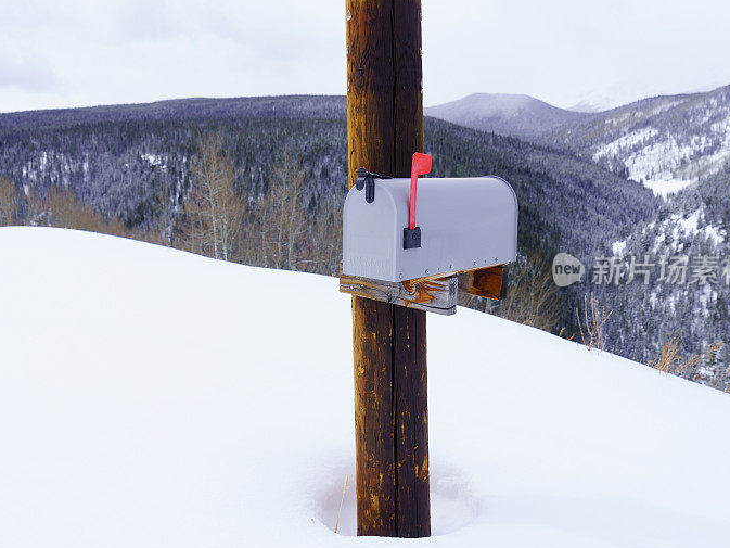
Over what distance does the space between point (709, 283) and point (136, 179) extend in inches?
2919

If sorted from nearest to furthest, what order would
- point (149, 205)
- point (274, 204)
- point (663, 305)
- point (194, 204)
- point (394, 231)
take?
point (394, 231), point (194, 204), point (274, 204), point (149, 205), point (663, 305)

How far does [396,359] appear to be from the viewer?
213cm

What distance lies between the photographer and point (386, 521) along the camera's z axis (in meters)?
2.25

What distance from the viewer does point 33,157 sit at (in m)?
72.2

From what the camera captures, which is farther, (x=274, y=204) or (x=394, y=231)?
(x=274, y=204)

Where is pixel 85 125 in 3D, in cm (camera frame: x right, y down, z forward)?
(-4070, -2161, 7754)

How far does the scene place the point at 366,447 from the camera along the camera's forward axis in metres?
2.24

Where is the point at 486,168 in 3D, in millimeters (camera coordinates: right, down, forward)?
(13698, -11874, 60707)

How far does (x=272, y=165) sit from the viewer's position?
53.9 m

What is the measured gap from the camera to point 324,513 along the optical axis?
2.49 metres

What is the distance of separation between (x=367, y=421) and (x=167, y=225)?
51.6m

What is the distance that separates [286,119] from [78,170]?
27925mm

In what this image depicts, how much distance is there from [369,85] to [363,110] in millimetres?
92

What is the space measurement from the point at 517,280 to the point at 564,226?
32.7m

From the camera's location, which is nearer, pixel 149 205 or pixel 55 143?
pixel 149 205

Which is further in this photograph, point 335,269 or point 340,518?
point 335,269

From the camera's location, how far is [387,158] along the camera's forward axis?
2.00 metres

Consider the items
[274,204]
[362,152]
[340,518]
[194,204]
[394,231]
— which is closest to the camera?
[394,231]

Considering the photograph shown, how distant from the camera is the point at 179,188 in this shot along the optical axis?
200 ft

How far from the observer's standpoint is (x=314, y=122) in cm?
6894

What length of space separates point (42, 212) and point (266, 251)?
79.5 feet

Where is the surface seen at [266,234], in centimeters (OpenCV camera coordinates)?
(-634, -251, 3441)
